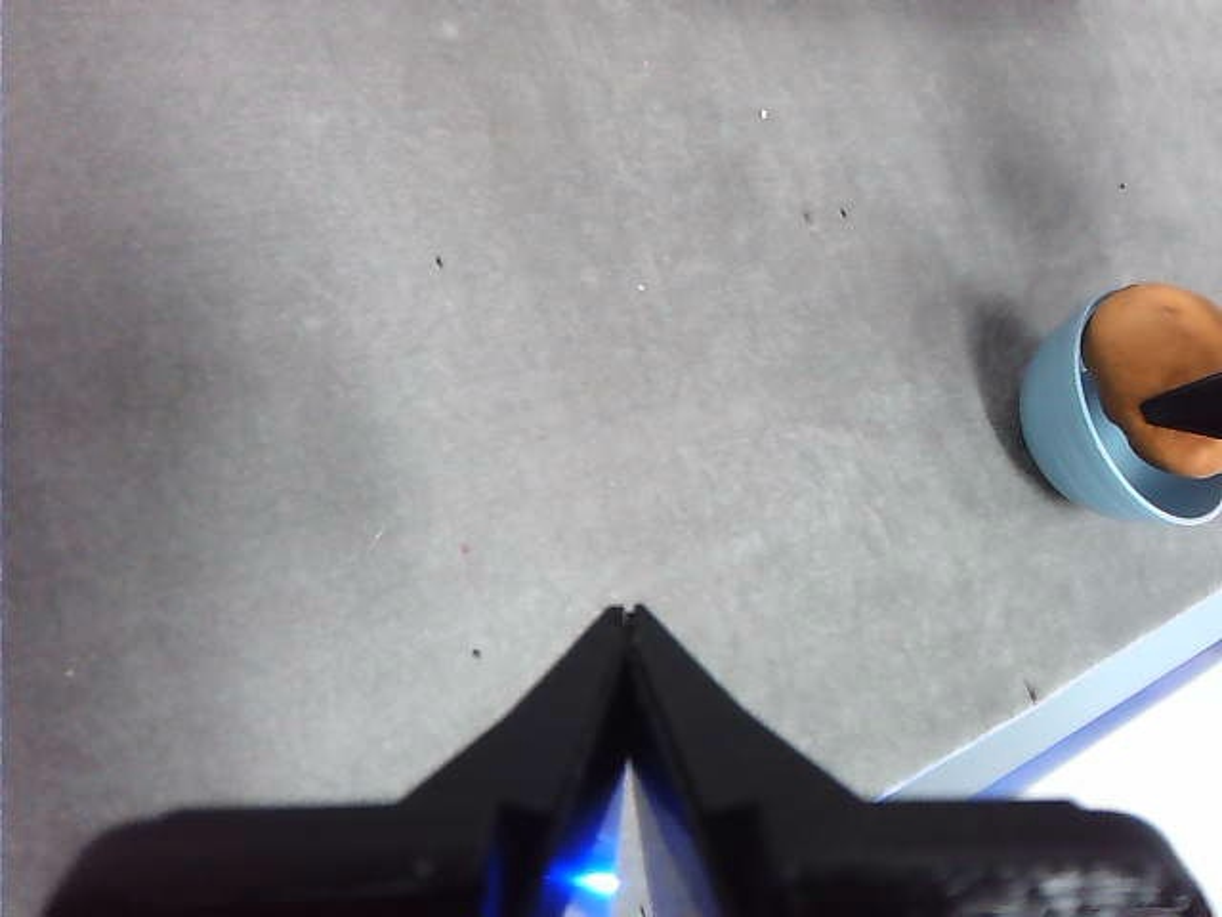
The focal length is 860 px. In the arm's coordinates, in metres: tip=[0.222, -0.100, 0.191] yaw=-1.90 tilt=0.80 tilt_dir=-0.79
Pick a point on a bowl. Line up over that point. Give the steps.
Bowl: pixel (1066, 409)
Going straight down, the gripper lands at: (393, 729)
Offset right in the image ≈ 0.294 m
Offset up in the image ≈ 0.146 m
Image right, in the arm's axes = (cos(yaw), sin(yaw)) = (cos(-1.90), sin(-1.90)) = (-0.323, -0.946)
Image up, in the arm's axes = (-sin(yaw), cos(yaw)) = (0.946, -0.323)
Move = offset right · image right + offset up · image up = 0.294 · (-0.323, -0.946) + 0.146 · (0.946, -0.323) = (0.043, -0.325) m
Target = tip + move = (0.222, -0.100) + (0.043, -0.325) = (0.265, -0.425) m
Length of the move = √(0.043² + (-0.325)²) = 0.328 m
Already lined up (within 0.02 m)? 0.328 ≥ 0.02, so no
